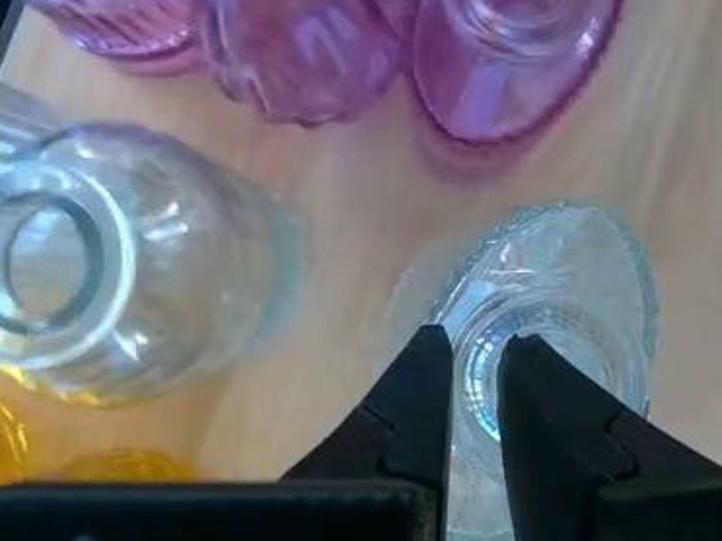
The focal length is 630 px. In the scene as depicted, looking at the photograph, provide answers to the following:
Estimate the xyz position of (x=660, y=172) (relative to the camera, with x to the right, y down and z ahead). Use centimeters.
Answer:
(11.6, -3.8, 23.3)

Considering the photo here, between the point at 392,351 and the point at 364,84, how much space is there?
3.30 inches

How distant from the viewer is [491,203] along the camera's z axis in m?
0.198

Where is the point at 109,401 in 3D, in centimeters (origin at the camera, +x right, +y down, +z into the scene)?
(-5.2, 2.7, 13.8)

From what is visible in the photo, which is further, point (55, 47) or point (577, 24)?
point (55, 47)

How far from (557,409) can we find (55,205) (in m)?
0.093

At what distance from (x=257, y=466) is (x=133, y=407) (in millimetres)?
44

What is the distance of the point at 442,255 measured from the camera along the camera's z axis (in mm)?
200

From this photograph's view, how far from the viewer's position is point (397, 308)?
7.93 inches

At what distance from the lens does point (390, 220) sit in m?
0.202

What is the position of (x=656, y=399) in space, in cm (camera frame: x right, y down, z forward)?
(11.4, 5.0, 23.4)

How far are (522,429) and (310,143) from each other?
0.139 metres

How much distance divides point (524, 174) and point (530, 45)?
7.5 centimetres

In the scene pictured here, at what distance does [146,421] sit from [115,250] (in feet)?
0.363

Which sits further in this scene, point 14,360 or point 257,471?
point 257,471

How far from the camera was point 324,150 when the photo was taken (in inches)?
8.02

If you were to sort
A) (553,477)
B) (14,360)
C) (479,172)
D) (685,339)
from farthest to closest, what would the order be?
(685,339) → (479,172) → (14,360) → (553,477)

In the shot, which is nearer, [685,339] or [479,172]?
[479,172]

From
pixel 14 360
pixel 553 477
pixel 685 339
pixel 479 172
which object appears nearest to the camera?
pixel 553 477

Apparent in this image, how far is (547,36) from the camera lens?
4.87 inches

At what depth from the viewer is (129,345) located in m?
0.124

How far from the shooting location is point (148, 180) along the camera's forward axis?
0.127m

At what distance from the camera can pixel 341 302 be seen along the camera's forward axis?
0.668 feet
